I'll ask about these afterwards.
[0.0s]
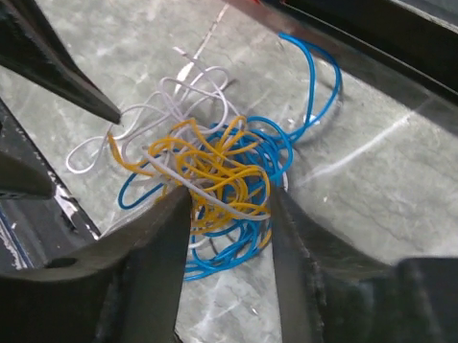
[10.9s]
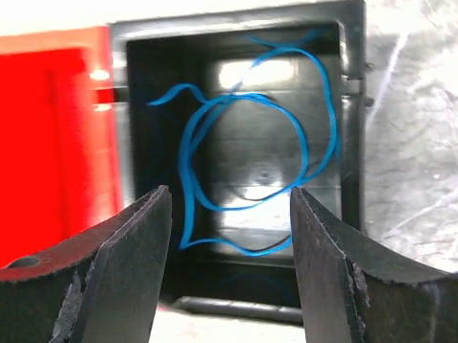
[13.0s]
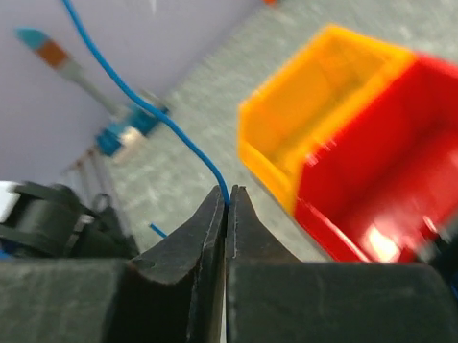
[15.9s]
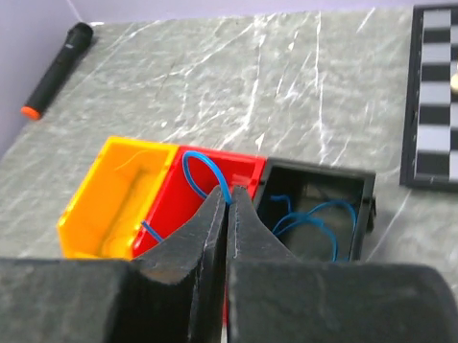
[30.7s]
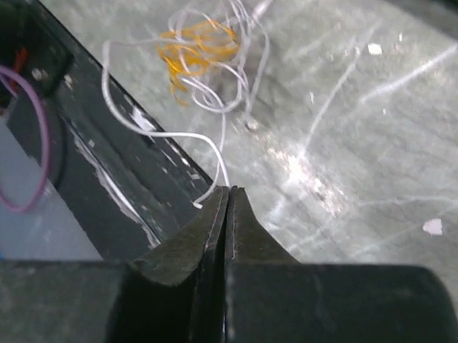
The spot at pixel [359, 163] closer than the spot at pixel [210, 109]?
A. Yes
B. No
A
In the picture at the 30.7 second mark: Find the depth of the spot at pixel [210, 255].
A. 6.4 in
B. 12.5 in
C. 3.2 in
C
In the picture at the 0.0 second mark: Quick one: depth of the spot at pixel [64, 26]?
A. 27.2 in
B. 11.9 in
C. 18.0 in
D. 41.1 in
B
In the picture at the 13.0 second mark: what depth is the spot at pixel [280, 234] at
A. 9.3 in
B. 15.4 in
B
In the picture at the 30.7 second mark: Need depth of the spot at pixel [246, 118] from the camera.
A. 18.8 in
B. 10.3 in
B
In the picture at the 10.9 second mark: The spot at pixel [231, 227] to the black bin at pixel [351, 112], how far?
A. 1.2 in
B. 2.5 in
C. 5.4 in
C
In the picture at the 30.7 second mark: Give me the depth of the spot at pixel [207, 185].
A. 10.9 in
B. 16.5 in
A
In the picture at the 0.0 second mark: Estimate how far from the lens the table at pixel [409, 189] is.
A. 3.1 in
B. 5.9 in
B
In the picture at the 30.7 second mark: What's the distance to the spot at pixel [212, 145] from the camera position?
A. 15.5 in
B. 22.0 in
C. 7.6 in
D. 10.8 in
D
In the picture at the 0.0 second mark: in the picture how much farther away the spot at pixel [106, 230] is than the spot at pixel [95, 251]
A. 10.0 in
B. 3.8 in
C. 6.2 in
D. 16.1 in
C
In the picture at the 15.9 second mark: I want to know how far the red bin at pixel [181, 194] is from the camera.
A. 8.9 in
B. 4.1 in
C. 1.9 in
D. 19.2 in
D
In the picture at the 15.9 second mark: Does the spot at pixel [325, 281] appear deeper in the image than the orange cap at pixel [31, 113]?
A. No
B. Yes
A
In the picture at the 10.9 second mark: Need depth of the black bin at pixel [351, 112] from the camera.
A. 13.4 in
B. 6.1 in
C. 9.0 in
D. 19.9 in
B
